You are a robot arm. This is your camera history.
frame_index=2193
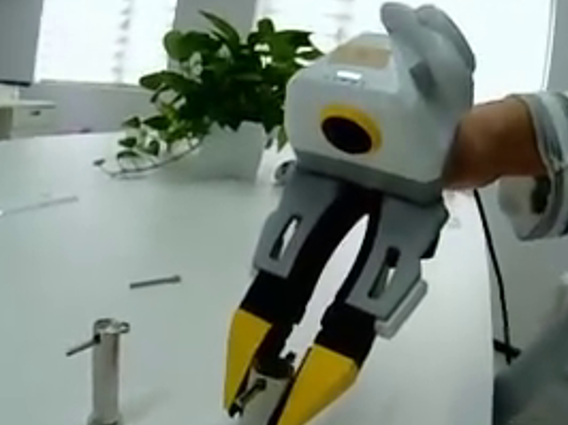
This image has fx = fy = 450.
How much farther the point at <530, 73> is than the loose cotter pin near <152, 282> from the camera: 1770 millimeters.
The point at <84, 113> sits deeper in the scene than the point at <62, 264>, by 3036 millimeters.
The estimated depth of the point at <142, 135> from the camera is 823 millimeters.
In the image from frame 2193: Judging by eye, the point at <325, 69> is 180 millimeters from the camera.
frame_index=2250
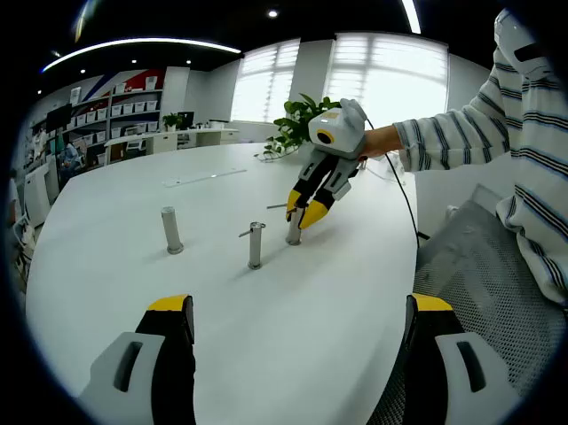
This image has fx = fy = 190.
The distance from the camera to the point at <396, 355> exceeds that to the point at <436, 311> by 70 millimeters.
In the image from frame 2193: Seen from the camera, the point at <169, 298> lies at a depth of 365 millimeters.
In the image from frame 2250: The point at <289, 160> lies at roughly 896 millimeters from the camera.
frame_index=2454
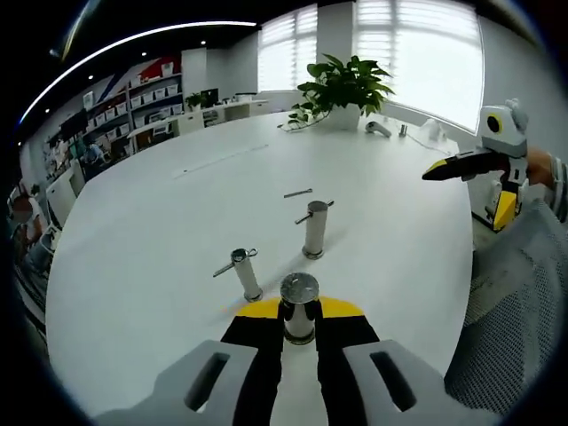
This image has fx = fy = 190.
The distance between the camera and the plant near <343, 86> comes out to 601 millimeters.
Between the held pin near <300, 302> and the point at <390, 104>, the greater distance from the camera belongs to the point at <390, 104>.
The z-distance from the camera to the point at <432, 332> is 123 millimeters.
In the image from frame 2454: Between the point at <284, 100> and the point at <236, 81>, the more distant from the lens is the point at <236, 81>.
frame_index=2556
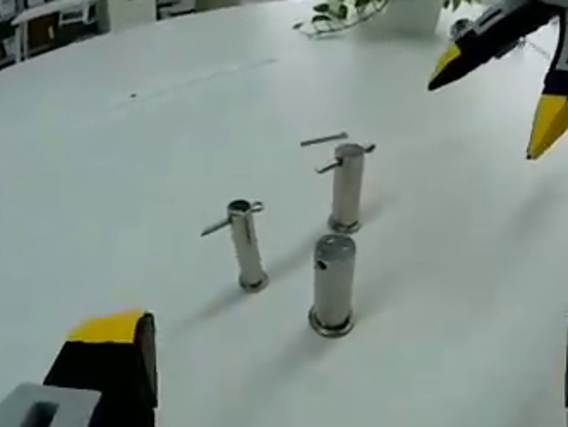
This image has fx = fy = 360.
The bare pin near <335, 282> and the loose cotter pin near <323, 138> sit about 224 millimeters from each other.
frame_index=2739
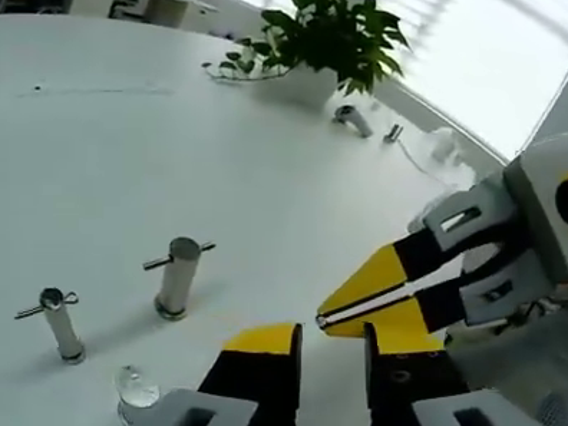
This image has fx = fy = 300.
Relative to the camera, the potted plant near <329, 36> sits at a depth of 656 millimeters.
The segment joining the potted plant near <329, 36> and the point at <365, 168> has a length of 353 millimeters.
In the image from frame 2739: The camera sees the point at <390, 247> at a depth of 140 millimeters.
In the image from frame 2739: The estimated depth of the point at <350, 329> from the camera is 132 millimeters.
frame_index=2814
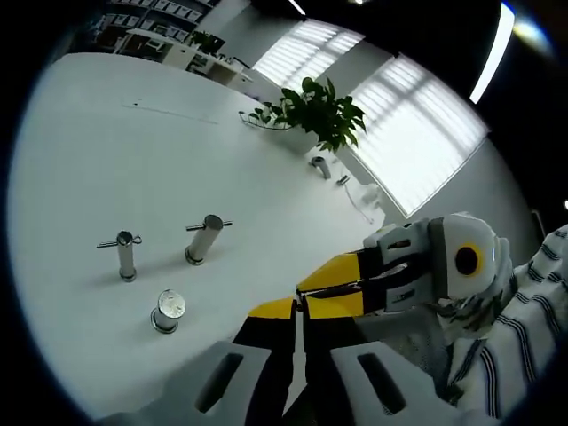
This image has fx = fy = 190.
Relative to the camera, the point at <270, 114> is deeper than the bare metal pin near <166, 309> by 566 millimeters.
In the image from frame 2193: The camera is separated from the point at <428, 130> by 178 millimeters.
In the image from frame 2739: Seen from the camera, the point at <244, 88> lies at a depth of 683 millimeters.
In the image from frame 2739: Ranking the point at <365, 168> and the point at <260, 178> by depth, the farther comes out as the point at <365, 168>.
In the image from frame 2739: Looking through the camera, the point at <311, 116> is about 748 millimeters away.
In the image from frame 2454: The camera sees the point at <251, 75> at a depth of 3319 millimeters.
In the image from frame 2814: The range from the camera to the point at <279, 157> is 608 millimeters.
